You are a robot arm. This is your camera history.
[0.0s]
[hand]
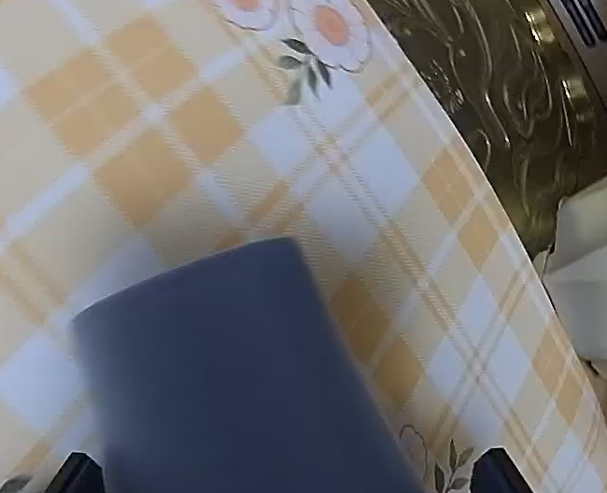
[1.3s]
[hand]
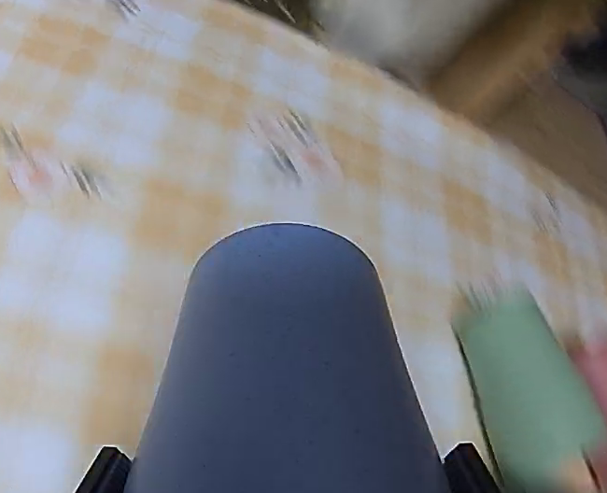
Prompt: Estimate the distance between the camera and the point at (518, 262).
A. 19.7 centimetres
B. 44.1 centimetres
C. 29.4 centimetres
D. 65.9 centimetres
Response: B

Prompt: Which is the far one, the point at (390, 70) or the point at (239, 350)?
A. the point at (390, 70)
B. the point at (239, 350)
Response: A

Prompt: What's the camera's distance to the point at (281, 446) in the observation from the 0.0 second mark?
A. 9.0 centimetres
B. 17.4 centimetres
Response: A

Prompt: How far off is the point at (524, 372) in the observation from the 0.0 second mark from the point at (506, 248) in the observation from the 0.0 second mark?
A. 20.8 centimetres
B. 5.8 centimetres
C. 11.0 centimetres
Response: B

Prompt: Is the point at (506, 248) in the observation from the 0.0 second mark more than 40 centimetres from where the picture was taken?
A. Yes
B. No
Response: B

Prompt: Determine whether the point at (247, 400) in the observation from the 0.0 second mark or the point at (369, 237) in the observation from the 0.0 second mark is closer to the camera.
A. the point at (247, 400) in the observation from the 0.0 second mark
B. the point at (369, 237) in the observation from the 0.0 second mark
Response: A

